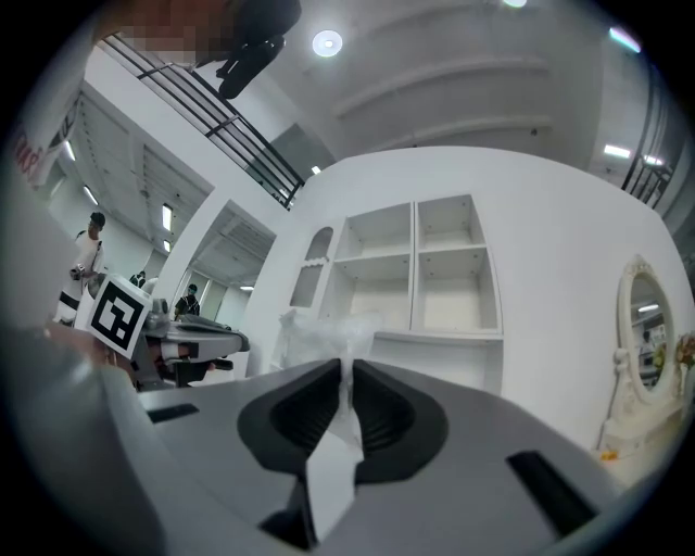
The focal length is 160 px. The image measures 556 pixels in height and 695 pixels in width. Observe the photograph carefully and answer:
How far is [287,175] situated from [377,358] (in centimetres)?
318.7

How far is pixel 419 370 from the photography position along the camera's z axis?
0.633 m

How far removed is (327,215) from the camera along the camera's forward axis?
164.0cm

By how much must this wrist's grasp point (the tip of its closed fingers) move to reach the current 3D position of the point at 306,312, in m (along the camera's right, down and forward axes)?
(-0.202, 0.108, 0.655)

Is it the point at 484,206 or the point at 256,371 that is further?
the point at 256,371

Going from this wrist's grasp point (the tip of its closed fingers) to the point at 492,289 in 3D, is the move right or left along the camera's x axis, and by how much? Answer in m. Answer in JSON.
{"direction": "right", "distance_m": 0.473}

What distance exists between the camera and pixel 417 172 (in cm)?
124.4

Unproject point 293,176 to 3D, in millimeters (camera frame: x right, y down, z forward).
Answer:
(-1044, -1884, 2644)

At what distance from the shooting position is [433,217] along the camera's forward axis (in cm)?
79.4

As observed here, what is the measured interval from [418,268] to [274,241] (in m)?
2.249

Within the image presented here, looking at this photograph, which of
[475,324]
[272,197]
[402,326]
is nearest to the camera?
[475,324]

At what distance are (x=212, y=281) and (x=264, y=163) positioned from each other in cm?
518.7

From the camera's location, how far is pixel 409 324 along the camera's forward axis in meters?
0.519

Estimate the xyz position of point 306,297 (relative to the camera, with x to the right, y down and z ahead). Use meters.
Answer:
(-0.224, 0.094, 0.819)

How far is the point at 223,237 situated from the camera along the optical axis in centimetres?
258.9

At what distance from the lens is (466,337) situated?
0.407 metres

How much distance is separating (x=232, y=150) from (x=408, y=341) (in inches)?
122.41

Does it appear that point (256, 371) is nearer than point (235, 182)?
Yes

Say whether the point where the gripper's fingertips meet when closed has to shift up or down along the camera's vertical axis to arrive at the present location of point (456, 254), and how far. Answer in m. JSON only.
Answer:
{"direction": "up", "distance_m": 0.146}

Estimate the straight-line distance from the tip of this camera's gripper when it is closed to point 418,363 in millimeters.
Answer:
704

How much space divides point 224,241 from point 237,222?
99.4 centimetres

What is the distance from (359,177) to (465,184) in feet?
3.797

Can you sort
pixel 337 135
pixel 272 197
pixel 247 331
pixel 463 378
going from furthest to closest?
pixel 337 135, pixel 272 197, pixel 247 331, pixel 463 378

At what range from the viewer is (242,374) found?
965 mm

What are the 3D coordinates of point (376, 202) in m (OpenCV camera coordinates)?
(0.221, -0.654, 1.323)

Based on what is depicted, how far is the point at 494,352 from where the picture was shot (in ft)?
1.365

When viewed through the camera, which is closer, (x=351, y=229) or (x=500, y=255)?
(x=500, y=255)
